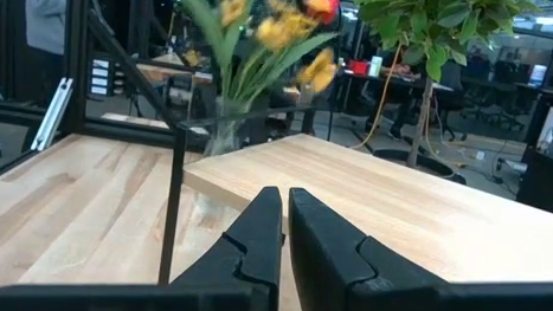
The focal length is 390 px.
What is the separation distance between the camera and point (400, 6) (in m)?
0.496

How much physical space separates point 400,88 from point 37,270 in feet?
12.663

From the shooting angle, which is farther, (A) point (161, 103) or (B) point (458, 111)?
(B) point (458, 111)

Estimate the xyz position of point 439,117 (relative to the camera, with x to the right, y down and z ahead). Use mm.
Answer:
(1980, -465, 4779)

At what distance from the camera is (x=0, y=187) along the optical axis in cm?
48.3

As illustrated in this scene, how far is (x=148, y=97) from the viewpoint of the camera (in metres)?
0.711

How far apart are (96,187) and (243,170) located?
1.080 feet

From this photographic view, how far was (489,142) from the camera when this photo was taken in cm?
468.2

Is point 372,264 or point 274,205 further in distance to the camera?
point 274,205

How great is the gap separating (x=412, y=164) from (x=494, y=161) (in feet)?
13.777

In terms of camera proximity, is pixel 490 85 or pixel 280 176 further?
pixel 490 85

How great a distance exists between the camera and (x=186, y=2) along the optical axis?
380 millimetres

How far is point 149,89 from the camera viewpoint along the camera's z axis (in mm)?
708

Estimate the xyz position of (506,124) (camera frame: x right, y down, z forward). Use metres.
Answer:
(2.631, -0.357, 4.536)

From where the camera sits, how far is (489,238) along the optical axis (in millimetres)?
267

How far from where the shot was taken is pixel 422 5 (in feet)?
1.569

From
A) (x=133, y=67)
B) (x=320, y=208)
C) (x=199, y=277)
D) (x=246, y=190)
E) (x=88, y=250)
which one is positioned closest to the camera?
(x=199, y=277)

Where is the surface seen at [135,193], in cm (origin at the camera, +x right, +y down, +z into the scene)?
(-20.1, 5.4, 54.1)

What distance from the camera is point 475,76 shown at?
4552 millimetres

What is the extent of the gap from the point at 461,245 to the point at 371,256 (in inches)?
8.27

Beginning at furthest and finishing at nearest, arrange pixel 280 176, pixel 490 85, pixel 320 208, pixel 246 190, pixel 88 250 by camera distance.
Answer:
pixel 490 85
pixel 88 250
pixel 280 176
pixel 246 190
pixel 320 208

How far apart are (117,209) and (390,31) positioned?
433 mm

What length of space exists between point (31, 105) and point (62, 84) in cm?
12.8
